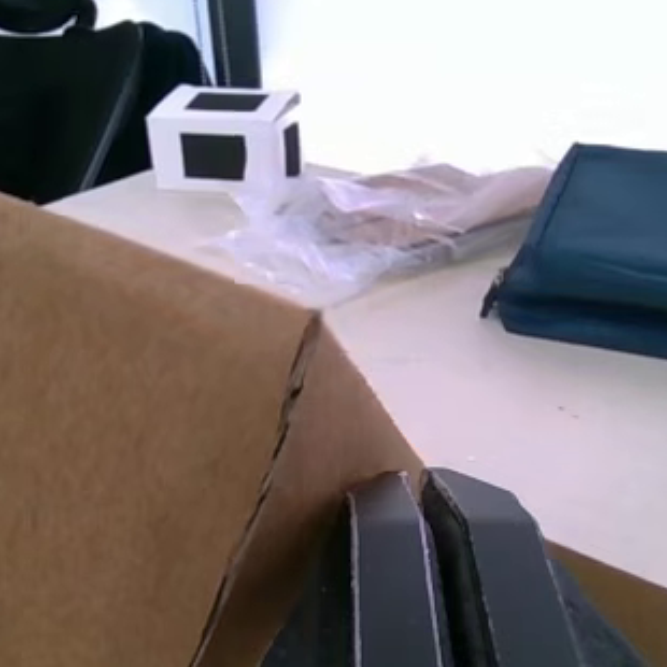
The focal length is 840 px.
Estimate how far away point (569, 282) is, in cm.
46.9
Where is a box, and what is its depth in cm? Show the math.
Location: (220, 138)
Endpoints: (151, 137), (297, 137)
Apparent size = 297 - 151 = 146 px
Physical size ~ 13.1 cm
Distance = focal length * physical size / apparent size = 840 * 13.1 / 146 = 75.4 cm
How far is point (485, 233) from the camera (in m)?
0.583
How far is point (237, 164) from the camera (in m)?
0.729
